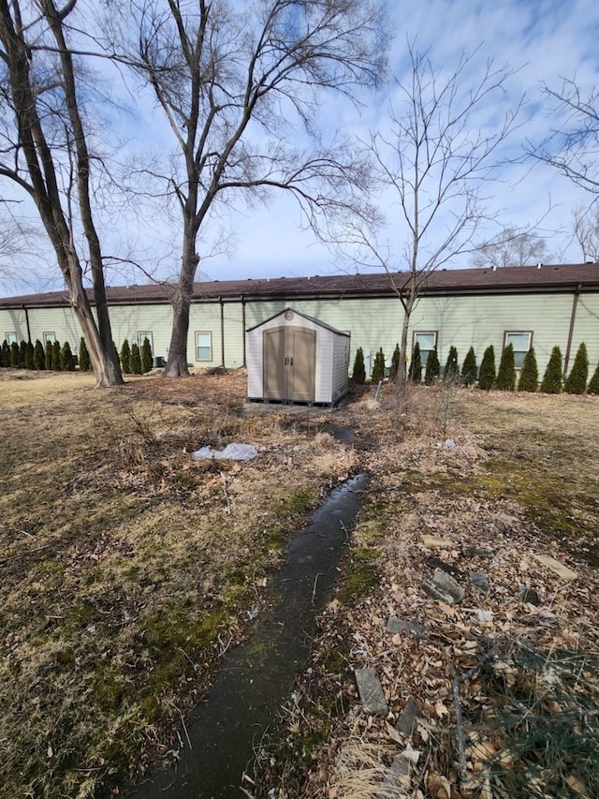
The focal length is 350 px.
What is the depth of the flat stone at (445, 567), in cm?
274.8
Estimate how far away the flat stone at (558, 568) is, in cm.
265.4
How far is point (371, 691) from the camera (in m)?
1.788
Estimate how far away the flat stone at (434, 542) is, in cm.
302.9
